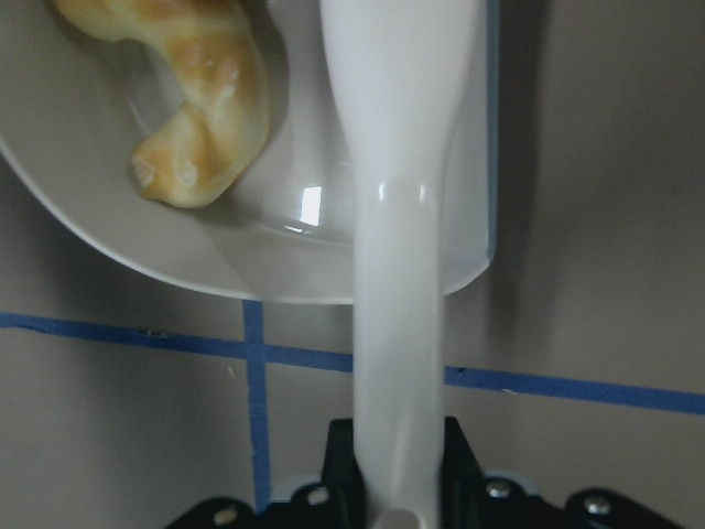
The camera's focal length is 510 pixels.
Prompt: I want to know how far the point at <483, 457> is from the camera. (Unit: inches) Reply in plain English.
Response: The point at <483, 457> lies at roughly 9.6 in from the camera.

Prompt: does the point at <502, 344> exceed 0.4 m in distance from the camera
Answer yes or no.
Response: no

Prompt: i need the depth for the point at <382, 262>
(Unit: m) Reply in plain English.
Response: In camera coordinates, the point at <382, 262> has a depth of 0.128 m.

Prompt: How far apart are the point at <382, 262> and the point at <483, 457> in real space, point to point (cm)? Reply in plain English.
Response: As the crow flies, the point at <382, 262> to the point at <483, 457> is 15.8 cm.

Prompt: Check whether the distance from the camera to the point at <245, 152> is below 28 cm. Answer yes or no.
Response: yes

